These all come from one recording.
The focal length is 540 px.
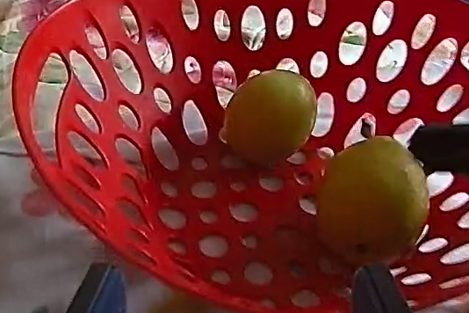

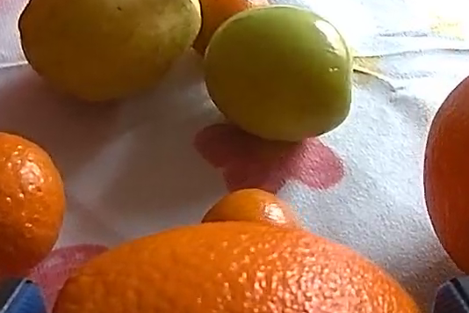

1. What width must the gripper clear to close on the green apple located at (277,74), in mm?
That'd be about 55 millimetres.
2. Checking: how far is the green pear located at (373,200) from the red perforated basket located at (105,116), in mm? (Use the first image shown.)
About 137 millimetres, straight-line.
